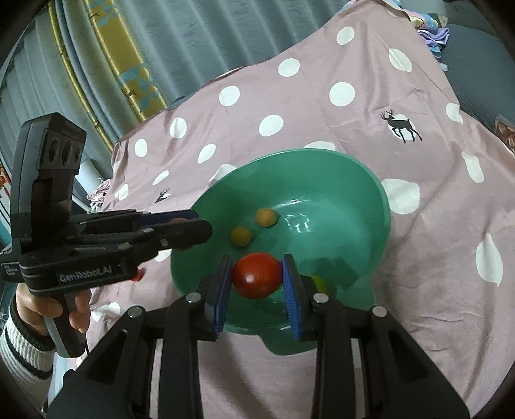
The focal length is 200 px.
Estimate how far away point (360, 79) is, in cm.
34.2
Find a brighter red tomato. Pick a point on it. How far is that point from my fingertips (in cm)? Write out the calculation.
Where the fingertips would meet: at (260, 264), depth ~ 12.9 cm
Brighter red tomato: at (256, 278), depth ~ 10.3 cm
Ahead = object depth - fingertip depth = 10.3 - 12.9 = -2.6 cm
Right of the fingertips ~ -0.2 cm
Down from the fingertips ~ 0.1 cm
Total distance = sqrt(ahead**2 + right**2 + down**2) = sqrt((-2.6)**2 + (-0.2)**2 + 0.1**2) = 2.6 cm
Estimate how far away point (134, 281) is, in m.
0.294
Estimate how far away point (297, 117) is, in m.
0.447
